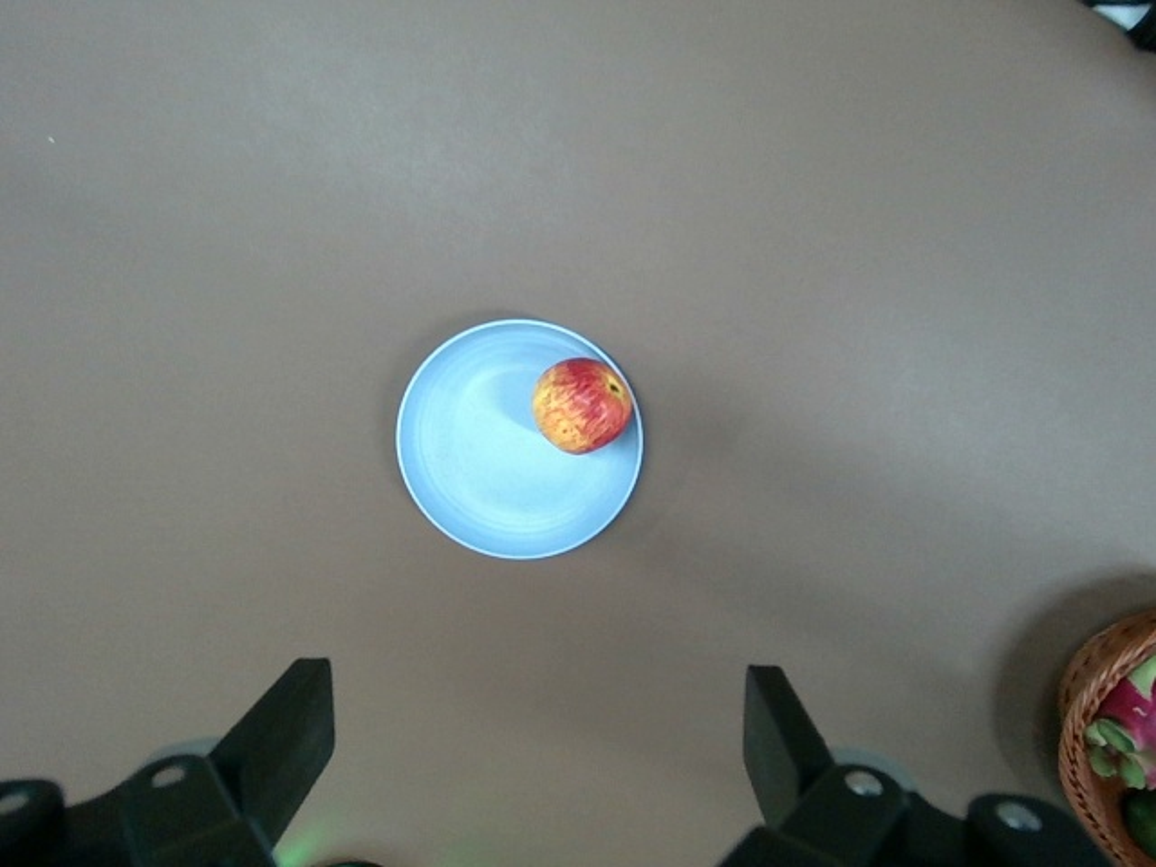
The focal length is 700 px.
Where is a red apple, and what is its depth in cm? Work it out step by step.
Pixel: (584, 403)
Edges: (556, 364), (605, 446)
Apparent span = √((605 - 556)² + (446 - 364)²) = 96 px
Physical span ≈ 7.1 cm
Distance = focal length · physical span / apparent span = 700 · 7.1 / 96 = 51.8 cm
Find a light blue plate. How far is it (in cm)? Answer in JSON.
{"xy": [474, 474], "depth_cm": 59.3}
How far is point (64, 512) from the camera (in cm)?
60.8
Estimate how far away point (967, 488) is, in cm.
60.9
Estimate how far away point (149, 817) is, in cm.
9.5
